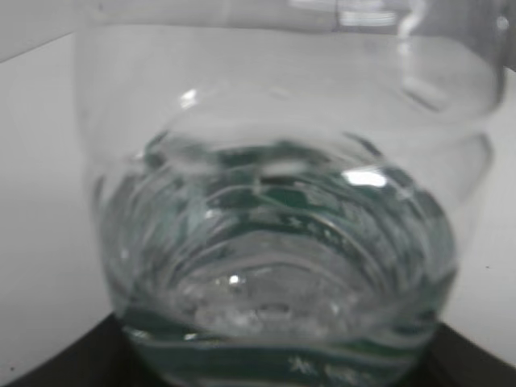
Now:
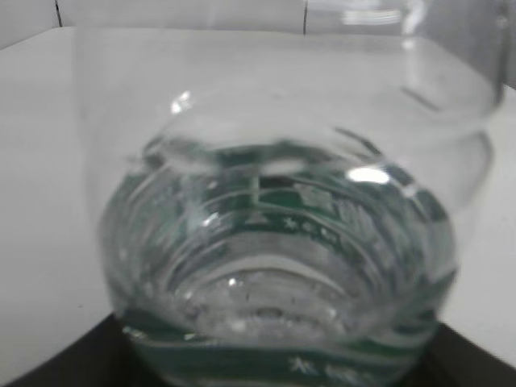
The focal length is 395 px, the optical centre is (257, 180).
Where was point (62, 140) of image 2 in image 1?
[111, 131]
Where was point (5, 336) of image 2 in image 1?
[76, 300]
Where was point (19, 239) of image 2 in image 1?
[81, 217]
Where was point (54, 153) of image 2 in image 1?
[104, 142]
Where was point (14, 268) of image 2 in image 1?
[78, 243]
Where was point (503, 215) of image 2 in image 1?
out of view
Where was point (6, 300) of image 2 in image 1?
[74, 269]
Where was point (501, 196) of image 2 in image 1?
out of view
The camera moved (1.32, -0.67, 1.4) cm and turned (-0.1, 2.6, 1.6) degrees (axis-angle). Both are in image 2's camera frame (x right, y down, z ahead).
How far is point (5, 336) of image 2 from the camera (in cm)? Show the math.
Match in image 1: (76, 300)
Lens distortion: small
With the camera's turn undone = (76, 300) rotated by (0.1, -2.6, -1.6) degrees = (57, 307)
Parallax in x = 57 - 5 = 52 px
Pixels from centre = 57 - 257 = -200 px
Depth = (focal length * move right - pixels from centre * move ahead) / parallax = (395 * 1.32 - (-200) * 1.4) / 52 = (521.4 - (-280)) / 52 = 801.4 / 52 = 15.4 cm
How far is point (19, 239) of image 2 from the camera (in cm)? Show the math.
Match in image 1: (81, 217)
Lens distortion: small
With the camera's turn undone = (81, 217) rotated by (0.1, -2.6, -1.6) degrees = (60, 222)
Parallax in x = 60 - 19 = 41 px
Pixels from centre = 60 - 257 = -197 px
Depth = (focal length * move right - pixels from centre * move ahead) / parallax = (395 * 1.32 - (-197) * 1.4) / 41 = (521.4 - (-275.8)) / 41 = 797.2 / 41 = 19.4 cm
